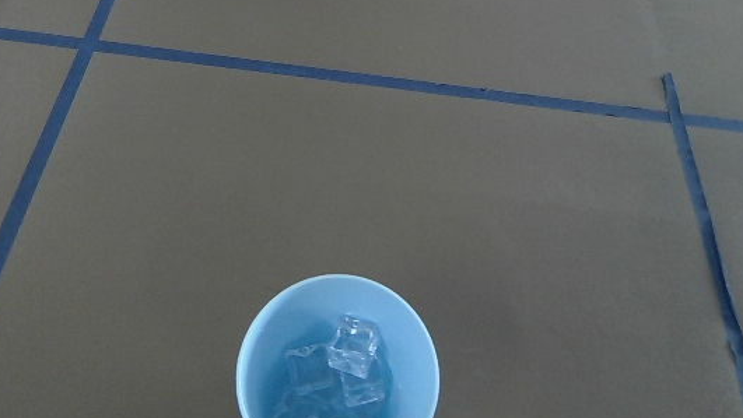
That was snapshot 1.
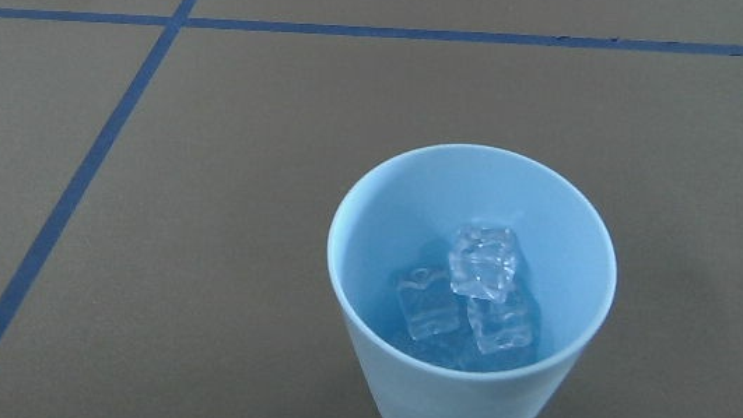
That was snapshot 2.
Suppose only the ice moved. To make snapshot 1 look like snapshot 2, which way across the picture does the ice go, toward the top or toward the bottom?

toward the top

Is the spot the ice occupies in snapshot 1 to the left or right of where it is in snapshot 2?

left

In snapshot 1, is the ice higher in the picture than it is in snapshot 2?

no

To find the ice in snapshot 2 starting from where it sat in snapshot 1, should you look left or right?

right

